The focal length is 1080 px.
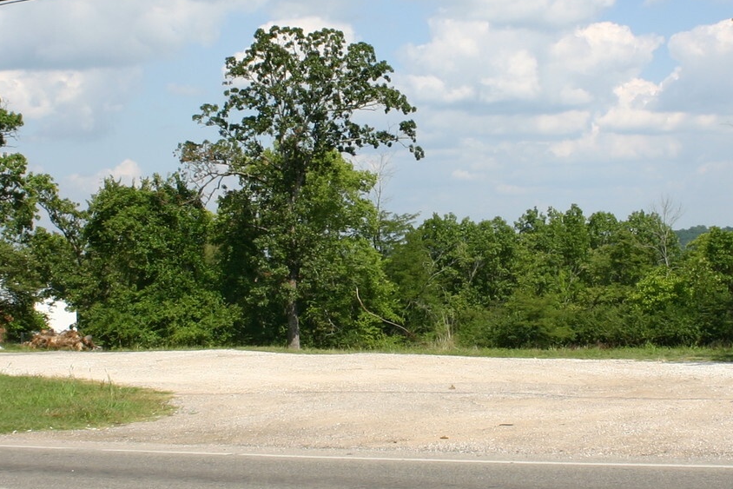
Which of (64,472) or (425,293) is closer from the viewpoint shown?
(64,472)

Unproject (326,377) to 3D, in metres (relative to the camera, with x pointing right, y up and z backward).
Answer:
(-0.83, -2.84, -23.35)

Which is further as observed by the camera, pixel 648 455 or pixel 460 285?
pixel 460 285

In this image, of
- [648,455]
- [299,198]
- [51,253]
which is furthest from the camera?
[51,253]

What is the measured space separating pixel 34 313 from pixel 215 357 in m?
23.0

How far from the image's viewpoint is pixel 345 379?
73.5ft

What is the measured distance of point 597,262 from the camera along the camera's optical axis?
68.8m

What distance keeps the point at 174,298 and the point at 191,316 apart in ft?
3.77

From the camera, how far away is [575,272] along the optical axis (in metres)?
78.4

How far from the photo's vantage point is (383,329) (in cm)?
4903

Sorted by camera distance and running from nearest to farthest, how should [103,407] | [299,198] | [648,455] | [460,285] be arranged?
[648,455] → [103,407] → [299,198] → [460,285]

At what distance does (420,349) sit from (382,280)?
1354 centimetres

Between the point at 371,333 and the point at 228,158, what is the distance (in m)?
9.98

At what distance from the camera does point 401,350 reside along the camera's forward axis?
3721cm

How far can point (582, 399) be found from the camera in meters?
17.2

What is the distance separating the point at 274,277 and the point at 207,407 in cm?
2365

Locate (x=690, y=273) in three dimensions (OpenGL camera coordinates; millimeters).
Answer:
(13331, -1175, -43550)

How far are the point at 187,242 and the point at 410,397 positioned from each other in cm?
2853

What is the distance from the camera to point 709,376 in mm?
20227

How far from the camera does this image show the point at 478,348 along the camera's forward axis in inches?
1357

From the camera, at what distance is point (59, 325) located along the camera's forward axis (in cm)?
6887

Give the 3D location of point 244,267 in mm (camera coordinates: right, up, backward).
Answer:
(-4932, -911, -44798)

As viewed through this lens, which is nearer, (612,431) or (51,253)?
(612,431)
